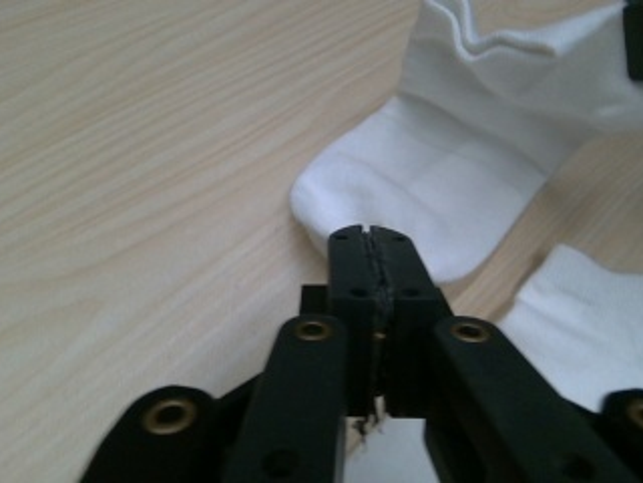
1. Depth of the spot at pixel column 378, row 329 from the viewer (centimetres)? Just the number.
8.2
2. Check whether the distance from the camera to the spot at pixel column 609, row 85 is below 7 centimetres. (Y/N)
N
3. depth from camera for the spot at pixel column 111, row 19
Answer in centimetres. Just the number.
24.6
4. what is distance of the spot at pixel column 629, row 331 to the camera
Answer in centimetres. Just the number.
15.4
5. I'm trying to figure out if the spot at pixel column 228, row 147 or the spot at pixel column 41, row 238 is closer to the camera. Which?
spot at pixel column 41, row 238
